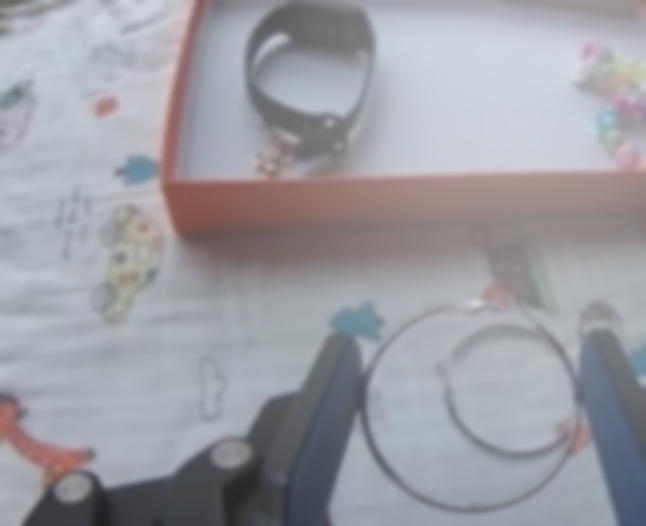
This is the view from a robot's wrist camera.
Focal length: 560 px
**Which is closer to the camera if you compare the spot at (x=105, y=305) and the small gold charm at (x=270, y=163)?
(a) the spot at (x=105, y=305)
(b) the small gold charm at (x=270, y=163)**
a

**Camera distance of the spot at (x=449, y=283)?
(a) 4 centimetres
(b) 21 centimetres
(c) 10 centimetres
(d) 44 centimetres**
b

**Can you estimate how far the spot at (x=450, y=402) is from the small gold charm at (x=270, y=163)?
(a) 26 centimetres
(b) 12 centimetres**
b

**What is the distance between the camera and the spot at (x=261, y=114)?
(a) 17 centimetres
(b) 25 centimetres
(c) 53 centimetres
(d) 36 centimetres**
b

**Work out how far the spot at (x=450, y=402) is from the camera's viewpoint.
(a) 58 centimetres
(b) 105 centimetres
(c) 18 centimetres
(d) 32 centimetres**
c

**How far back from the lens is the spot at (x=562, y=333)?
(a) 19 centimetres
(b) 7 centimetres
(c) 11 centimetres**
a

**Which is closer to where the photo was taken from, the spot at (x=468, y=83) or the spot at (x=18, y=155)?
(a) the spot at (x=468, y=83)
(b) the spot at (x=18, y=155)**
b

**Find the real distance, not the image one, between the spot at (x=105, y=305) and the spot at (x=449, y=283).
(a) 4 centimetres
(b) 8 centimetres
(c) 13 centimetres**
c

